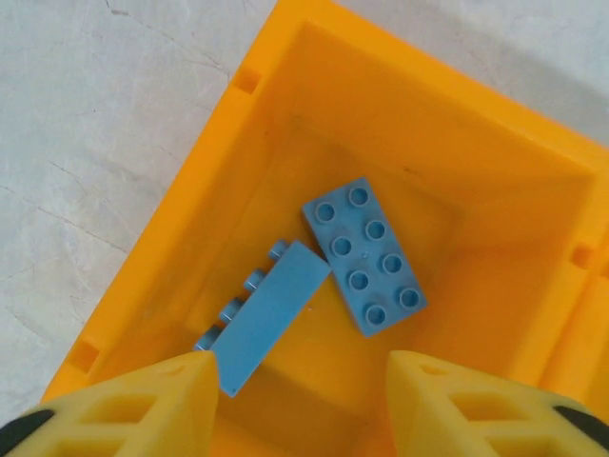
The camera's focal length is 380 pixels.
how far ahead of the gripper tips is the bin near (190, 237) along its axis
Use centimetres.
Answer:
3.4
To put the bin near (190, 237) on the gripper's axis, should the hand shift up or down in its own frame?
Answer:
up
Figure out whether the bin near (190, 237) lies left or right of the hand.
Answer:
left
